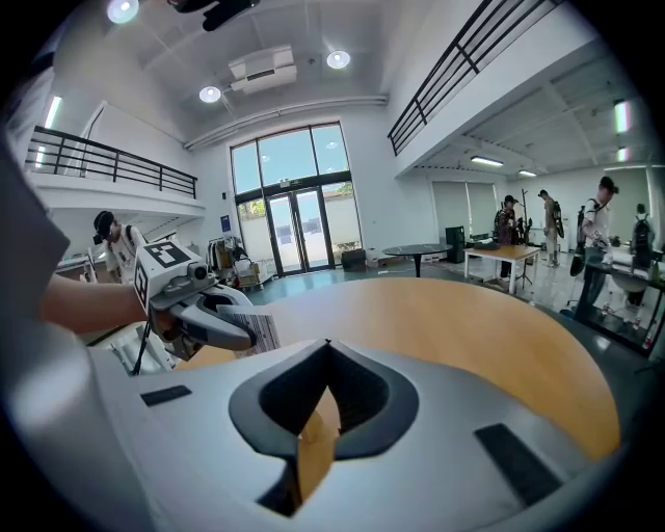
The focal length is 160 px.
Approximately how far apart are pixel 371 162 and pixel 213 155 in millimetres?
4559

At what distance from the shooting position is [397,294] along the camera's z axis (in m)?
0.507

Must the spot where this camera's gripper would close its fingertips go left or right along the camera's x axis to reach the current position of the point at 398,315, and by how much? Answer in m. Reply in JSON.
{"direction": "right", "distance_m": 0.194}

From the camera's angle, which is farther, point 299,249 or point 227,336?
point 299,249

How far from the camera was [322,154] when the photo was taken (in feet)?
12.251

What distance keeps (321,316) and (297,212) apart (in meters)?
3.986

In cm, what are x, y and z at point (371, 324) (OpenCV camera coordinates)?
(10.9, 14.9, 38.2)

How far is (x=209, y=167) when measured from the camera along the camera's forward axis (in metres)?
3.499

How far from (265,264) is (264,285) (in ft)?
1.776

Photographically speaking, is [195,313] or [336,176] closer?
[195,313]

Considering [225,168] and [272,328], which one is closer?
[272,328]

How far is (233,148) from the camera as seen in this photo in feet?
11.754

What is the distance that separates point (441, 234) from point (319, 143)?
4.295 m

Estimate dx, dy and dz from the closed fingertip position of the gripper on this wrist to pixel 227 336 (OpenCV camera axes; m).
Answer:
(-0.097, 0.018, 0.030)

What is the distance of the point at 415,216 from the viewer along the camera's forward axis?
383.7 cm

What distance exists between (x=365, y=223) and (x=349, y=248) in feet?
2.598

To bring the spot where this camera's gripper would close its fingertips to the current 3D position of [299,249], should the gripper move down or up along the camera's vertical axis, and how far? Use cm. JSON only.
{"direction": "up", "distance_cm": 51.1}

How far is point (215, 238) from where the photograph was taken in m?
3.905

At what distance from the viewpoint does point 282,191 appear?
389.1 cm

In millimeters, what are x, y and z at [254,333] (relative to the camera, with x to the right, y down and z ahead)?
(-77, 69, 146)

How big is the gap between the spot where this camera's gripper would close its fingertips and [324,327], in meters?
0.328

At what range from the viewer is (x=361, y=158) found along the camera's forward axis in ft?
11.661

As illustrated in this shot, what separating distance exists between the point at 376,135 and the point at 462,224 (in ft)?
12.081

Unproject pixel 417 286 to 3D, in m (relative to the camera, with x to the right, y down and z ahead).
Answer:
(0.324, 0.072, 0.529)

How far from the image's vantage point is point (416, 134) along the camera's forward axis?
2436 millimetres
